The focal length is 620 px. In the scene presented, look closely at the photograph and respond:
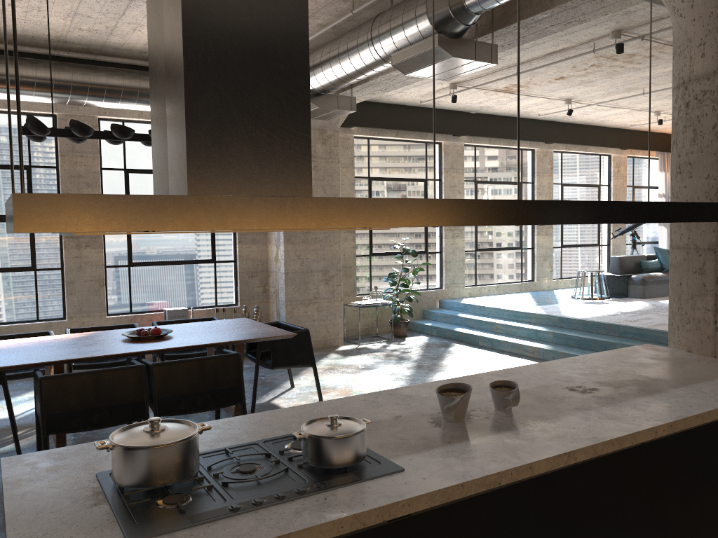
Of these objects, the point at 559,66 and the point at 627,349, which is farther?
the point at 559,66

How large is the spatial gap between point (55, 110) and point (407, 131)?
5.21 metres

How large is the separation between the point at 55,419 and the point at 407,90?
21.2 feet

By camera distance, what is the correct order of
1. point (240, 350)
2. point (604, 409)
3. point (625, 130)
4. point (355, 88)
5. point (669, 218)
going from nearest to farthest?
point (604, 409) < point (669, 218) < point (240, 350) < point (355, 88) < point (625, 130)

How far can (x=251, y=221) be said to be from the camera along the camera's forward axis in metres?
1.70

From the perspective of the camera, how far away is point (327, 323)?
8.97 m

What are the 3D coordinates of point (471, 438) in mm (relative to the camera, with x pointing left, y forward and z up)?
(-398, 2199, -599)

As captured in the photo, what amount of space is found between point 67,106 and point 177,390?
4653 mm

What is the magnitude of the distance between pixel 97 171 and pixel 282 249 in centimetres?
255

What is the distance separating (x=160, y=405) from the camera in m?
4.55

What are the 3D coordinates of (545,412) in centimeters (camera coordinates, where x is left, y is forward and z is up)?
(-75, 249, -57)

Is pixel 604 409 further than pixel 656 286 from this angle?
No

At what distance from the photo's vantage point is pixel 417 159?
10.4 m

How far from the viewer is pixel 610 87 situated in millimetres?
8892

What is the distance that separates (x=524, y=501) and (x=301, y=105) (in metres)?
1.41

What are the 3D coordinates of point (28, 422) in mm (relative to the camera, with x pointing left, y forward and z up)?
(2981, 5607, -1388)

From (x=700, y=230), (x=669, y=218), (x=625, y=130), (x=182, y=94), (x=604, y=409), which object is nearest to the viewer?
(x=182, y=94)

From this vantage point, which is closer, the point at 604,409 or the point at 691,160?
the point at 604,409

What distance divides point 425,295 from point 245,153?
8.98 meters

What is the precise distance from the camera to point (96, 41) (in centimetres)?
682

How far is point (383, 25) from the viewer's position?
17.5ft

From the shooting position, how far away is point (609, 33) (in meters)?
6.38

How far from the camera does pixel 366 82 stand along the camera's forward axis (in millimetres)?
6917
